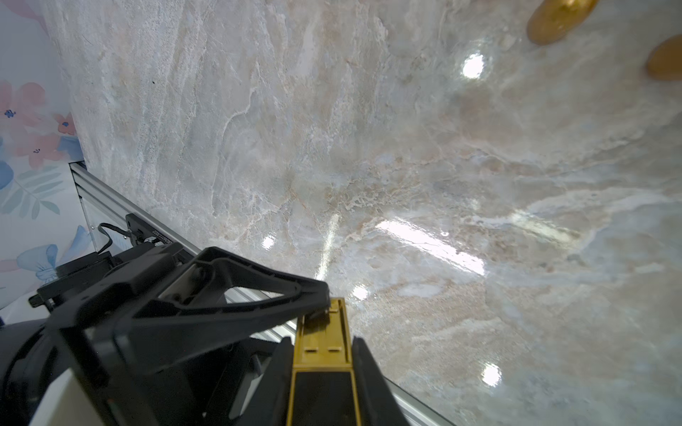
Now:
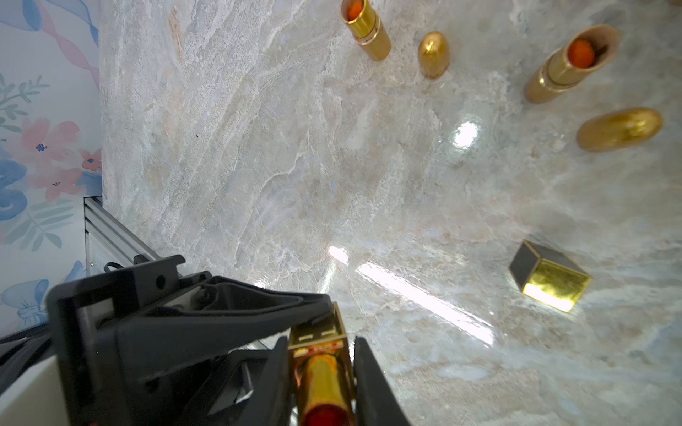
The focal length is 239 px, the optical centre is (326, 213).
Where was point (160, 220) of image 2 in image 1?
[140, 177]
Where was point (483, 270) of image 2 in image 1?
[435, 191]
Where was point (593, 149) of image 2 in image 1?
[543, 41]
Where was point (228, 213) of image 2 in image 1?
[197, 162]
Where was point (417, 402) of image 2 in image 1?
[383, 320]
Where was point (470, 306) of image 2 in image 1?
[424, 228]
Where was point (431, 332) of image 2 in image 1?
[390, 257]
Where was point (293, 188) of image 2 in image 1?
[252, 127]
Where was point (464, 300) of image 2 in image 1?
[418, 224]
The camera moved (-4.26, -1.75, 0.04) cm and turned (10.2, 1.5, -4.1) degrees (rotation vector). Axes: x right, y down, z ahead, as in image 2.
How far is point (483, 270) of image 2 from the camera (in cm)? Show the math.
Match in image 1: (435, 191)
Lens distortion: small
With the camera's turn undone = (435, 191) rotated by (-10.2, -1.5, 4.1) degrees = (428, 241)
Shift in x = 428 - 483 = -55 px
Pixels from centre = 428 - 326 = 102 px
Depth = (focal length × move right - pixels from centre × move ahead) / shift = (239 × (-4.26) - 102 × 0.04) / (-55) = (-1018.14 - 4.08) / (-55) = -1022.22 / (-55) = 18.6 cm
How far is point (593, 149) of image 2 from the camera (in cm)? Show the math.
Match in image 1: (543, 41)
Lens distortion: small, but non-square pixels can throw off triangulation
Depth by eye ≈ 13.7 cm
